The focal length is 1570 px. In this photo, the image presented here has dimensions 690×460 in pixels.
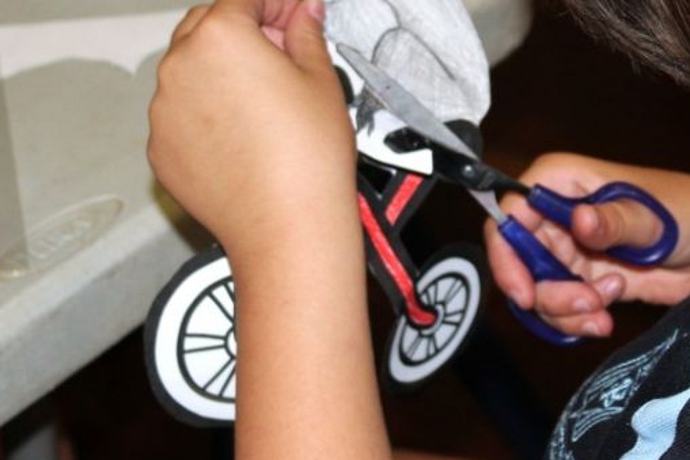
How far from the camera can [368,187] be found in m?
0.66

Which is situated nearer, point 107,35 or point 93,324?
point 93,324

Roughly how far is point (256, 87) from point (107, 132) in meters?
0.13

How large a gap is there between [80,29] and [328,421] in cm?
30

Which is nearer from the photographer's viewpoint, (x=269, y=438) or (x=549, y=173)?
(x=269, y=438)

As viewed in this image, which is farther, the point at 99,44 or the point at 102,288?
the point at 99,44

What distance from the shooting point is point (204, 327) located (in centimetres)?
65

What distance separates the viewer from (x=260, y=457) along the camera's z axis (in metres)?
0.59

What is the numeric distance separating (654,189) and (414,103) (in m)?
0.20

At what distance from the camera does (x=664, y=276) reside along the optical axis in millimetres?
824

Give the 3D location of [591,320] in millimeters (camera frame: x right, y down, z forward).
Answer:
(119, 44, 756)

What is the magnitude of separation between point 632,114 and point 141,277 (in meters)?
1.30

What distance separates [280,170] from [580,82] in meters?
1.39

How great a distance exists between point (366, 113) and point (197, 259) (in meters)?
0.10

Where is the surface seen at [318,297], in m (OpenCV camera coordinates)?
(-0.01, 0.03, 0.61)

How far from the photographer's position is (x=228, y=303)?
0.65 metres

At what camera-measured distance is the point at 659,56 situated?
0.59m

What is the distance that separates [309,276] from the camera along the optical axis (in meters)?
0.61

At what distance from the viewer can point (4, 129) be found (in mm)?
742

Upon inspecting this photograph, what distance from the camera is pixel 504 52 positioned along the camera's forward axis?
2.74ft

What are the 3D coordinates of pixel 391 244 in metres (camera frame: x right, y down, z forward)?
(0.02, 0.01, 0.66)
